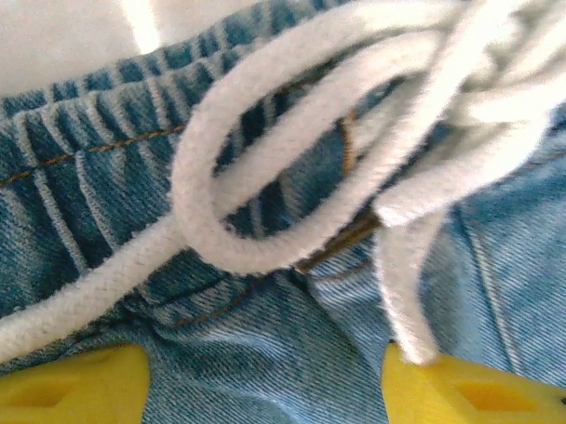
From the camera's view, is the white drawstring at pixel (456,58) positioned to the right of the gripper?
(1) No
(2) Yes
(2)
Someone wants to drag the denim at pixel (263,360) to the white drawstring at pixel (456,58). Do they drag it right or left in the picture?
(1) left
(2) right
(2)
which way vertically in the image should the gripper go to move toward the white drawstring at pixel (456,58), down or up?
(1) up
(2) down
(1)
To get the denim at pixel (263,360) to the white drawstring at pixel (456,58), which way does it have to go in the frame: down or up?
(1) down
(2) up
(2)
